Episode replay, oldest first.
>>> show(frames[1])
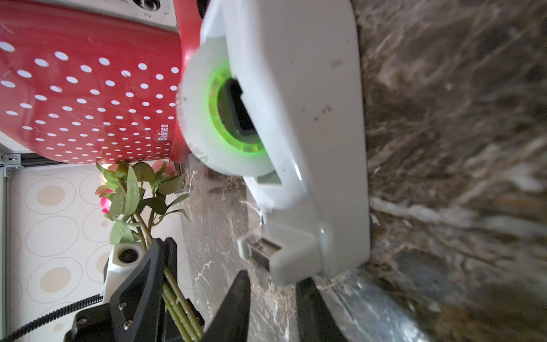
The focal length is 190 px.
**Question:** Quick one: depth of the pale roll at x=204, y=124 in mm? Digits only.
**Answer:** 72

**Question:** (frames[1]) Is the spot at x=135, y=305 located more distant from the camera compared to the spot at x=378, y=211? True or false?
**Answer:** True.

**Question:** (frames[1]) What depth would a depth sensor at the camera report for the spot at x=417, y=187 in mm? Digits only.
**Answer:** 68

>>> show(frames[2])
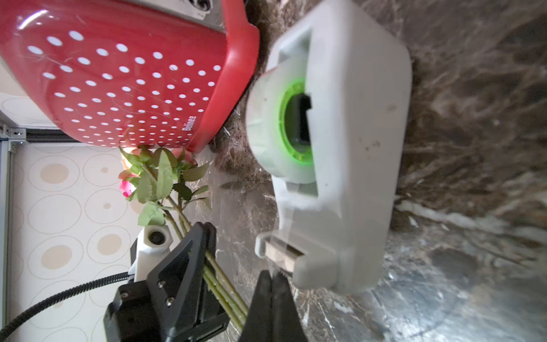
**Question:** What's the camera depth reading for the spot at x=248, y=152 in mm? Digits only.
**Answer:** 240

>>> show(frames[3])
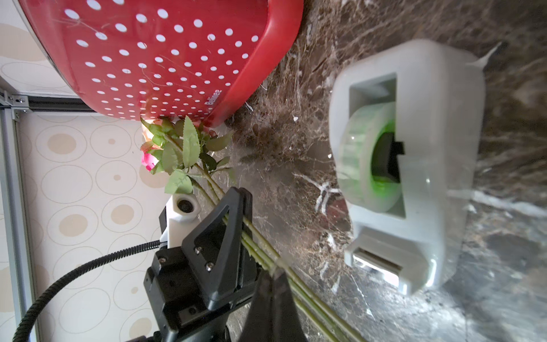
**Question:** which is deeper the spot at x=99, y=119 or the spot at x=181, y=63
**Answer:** spot at x=99, y=119

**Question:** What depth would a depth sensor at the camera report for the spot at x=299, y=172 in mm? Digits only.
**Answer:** 212

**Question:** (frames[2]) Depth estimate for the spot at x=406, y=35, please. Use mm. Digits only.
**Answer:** 94

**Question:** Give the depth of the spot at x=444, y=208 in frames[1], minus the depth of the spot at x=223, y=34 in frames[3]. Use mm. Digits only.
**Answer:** -94

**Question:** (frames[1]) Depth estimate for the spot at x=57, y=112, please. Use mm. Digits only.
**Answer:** 172

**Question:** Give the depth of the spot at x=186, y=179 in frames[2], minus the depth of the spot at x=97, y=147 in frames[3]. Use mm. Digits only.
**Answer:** -309

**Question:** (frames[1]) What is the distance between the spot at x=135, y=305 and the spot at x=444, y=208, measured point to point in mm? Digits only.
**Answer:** 237

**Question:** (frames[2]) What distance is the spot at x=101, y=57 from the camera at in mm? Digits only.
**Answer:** 144

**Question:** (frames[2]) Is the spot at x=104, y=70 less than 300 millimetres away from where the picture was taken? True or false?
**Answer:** True.

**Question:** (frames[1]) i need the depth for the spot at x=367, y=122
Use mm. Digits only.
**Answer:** 79

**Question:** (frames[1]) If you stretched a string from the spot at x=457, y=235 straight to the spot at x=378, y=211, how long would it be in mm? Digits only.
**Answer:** 25

